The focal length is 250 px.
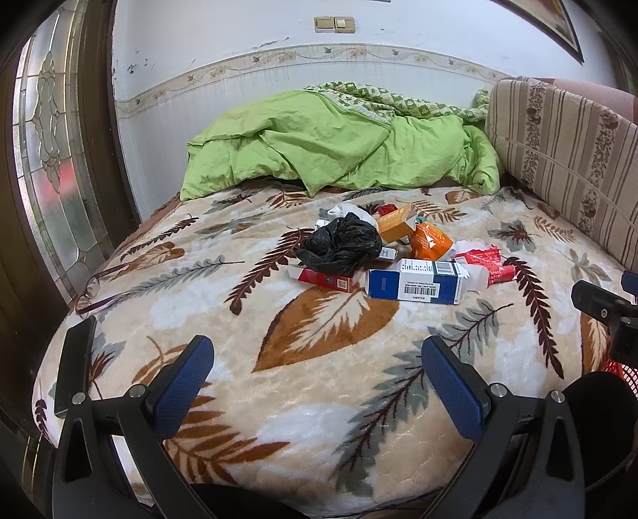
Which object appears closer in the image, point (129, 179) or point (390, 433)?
point (390, 433)

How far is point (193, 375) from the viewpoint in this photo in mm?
86

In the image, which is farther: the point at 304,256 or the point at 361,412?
the point at 304,256

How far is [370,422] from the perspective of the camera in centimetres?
15.7

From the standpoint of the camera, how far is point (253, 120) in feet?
2.035

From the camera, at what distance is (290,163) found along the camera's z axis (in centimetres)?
61.0

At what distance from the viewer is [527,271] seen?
0.279 metres

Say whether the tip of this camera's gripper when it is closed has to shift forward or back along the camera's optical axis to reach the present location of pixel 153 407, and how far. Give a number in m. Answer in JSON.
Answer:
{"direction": "back", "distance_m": 0.075}

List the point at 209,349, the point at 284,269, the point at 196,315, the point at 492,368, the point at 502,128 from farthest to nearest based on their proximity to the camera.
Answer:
the point at 502,128, the point at 284,269, the point at 196,315, the point at 492,368, the point at 209,349

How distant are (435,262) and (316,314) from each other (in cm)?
15.6

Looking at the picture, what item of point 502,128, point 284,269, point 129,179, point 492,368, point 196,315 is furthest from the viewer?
point 129,179

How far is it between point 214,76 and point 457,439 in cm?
124.6

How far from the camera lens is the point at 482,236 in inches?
15.22

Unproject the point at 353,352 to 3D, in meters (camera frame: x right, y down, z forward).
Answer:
(0.032, 0.078, 0.211)

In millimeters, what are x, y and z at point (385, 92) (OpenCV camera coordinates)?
(258, -661, 741)

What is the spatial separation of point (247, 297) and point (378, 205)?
387mm

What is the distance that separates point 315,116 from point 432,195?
0.401 metres

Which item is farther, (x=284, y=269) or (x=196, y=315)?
(x=284, y=269)

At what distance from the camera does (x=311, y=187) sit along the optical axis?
62.7 cm

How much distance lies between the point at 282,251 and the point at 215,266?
11.0cm

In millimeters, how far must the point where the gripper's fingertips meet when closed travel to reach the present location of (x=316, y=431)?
93

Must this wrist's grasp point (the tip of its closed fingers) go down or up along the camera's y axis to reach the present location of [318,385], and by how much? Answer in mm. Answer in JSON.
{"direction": "down", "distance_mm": 64}

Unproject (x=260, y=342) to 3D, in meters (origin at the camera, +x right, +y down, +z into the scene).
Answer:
(-0.057, 0.075, 0.229)

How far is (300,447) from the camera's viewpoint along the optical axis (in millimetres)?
145

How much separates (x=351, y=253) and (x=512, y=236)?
383 mm

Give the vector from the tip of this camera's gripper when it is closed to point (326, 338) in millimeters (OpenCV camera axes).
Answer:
(8, 35, 99)

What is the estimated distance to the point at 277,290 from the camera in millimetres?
305
